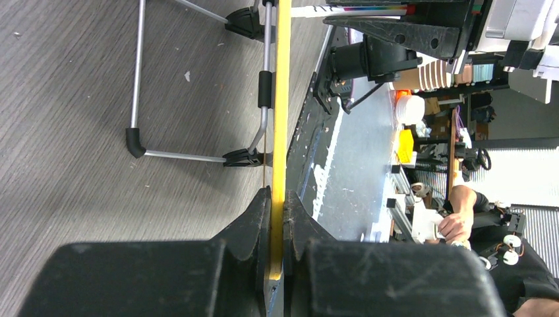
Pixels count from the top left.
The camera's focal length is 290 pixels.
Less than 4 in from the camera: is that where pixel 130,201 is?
no

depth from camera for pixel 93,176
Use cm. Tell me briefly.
The distance from the camera to pixel 93,176 is 21.7 cm.

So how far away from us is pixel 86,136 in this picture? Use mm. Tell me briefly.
The range from the camera to pixel 86,136 is 213 mm.

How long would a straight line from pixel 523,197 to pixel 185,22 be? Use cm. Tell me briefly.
The vector from pixel 523,197 to pixel 185,22 has a length of 391.9 cm.

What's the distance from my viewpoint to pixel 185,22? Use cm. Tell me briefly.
Pixel 185,22 sits 28.5 cm from the camera.

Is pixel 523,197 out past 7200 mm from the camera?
no

